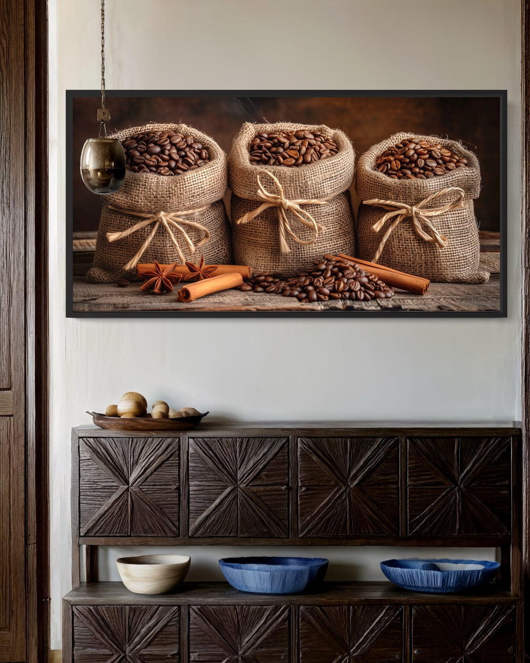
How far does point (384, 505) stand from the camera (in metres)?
2.63

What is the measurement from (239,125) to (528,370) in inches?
63.2

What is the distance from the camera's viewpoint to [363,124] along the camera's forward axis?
294cm

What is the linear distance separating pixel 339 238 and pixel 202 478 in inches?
45.1

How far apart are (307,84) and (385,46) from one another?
371mm

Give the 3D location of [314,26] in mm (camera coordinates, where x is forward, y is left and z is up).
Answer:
(2961, -211, 1303)

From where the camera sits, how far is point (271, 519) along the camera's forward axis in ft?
8.64

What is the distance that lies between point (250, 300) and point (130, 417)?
2.29 ft

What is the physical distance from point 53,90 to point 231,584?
2198 mm

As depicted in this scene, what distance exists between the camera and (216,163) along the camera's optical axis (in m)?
2.93

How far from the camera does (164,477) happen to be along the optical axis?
2.66m

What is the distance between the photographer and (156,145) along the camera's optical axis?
2.93 metres

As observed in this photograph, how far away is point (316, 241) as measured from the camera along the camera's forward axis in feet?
9.62

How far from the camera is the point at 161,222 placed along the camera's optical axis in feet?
9.60

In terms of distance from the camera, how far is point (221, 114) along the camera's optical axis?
2.94 meters

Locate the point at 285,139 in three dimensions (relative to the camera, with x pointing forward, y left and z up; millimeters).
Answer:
(2928, -88, 810)

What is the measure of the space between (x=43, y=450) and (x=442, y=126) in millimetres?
2197

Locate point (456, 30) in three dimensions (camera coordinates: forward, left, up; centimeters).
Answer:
(295, -82, 128)
